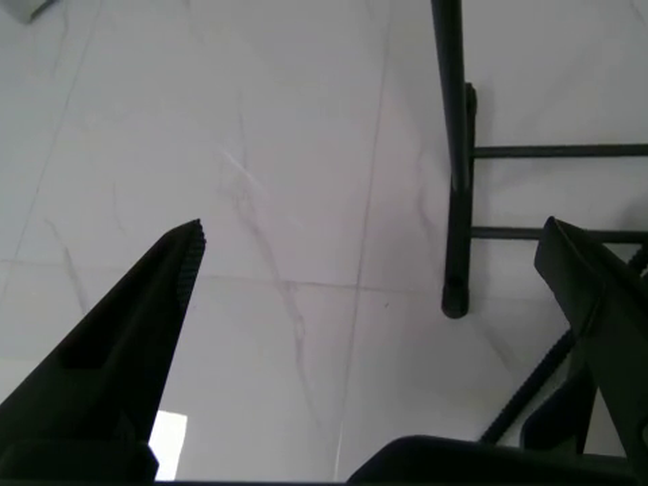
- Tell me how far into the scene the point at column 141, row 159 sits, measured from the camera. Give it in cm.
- In this image, the depth of the point at column 141, row 159 is roughly 94.1 cm.
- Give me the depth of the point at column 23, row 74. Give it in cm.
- Looking through the camera, the point at column 23, row 74 is about 113.3 cm away.
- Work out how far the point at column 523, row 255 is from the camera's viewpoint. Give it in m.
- The range from the camera to the point at column 523, row 255 is 0.665 m.
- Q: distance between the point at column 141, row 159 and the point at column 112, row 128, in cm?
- The real-world distance between the point at column 141, row 159 and the point at column 112, row 128 is approximately 12.6 cm.
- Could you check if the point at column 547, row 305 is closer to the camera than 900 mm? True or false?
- true
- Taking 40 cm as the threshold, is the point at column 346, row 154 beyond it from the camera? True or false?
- true
